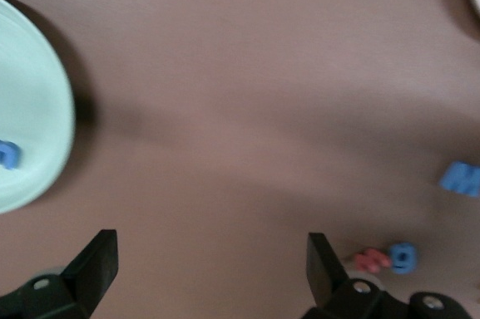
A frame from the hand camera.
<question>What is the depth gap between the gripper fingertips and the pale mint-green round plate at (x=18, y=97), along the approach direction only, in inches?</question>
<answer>That'd be 4.8 in.</answer>
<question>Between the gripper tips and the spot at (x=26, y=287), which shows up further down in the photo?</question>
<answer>In the photo, the spot at (x=26, y=287) appears further down.</answer>
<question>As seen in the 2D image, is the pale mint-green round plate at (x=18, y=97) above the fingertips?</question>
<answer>Yes.</answer>
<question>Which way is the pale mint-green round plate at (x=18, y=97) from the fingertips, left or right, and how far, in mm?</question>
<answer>178 mm left, roughly.</answer>
